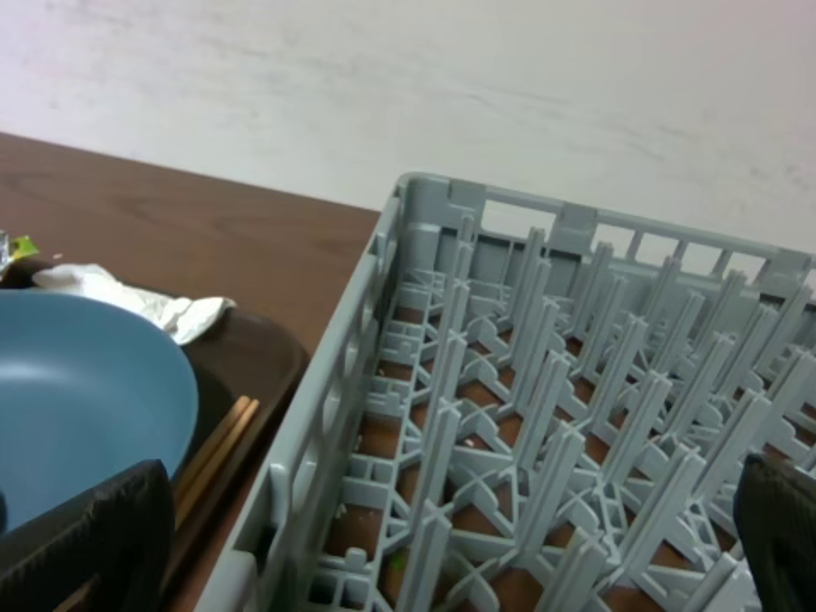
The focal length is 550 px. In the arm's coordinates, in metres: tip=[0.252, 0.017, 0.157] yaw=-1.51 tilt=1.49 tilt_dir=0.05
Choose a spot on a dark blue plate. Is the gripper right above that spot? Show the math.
Dark blue plate: pixel (58, 383)
Where the gripper would land: below the picture
Offset right in the picture ≈ -0.197 m
Offset up in the picture ≈ 0.172 m
Picture right, in the arm's axes = (cos(yaw), sin(yaw)) = (cos(-1.51), sin(-1.51)) = (0.061, -0.998)
Picture up, in the arm's axes = (-sin(yaw), cos(yaw)) = (0.998, 0.061)
Move = offset right · picture right + offset up · picture up = -0.197 · (0.061, -0.998) + 0.172 · (0.998, 0.061) = (0.160, 0.207) m
New position = tip + move = (0.252, 0.017) + (0.160, 0.207) = (0.412, 0.224) m
Distance to move = √(0.160² + 0.207²) = 0.262 m
Lined up (within 0.02 m)? 0.262 ≥ 0.02, so no
